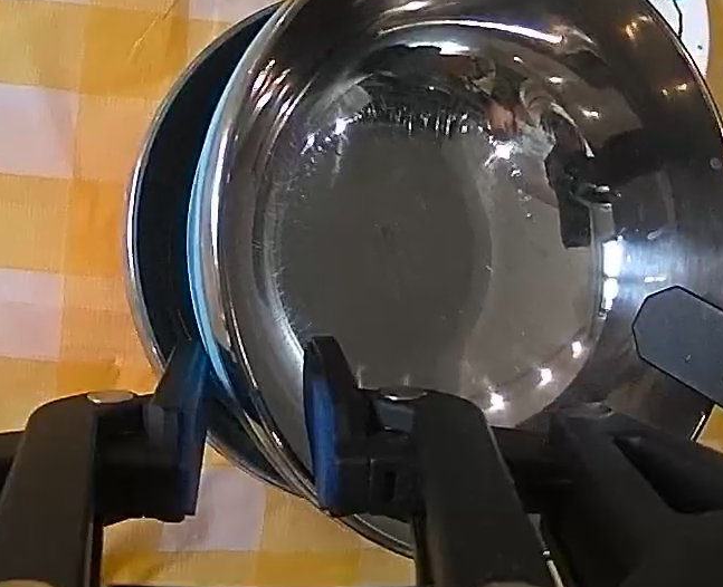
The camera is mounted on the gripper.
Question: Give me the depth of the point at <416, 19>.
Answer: Approx. 16.1 cm

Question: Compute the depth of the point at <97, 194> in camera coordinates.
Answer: Approx. 23.7 cm

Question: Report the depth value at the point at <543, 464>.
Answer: Approx. 9.5 cm

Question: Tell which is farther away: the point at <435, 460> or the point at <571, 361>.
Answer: The point at <571, 361>

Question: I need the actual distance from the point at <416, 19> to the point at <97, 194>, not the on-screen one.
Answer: Approx. 12.0 cm

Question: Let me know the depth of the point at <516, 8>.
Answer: Approx. 16.5 cm

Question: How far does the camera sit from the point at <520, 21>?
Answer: Approx. 16.7 cm

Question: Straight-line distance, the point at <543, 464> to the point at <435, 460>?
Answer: Approx. 1.6 cm

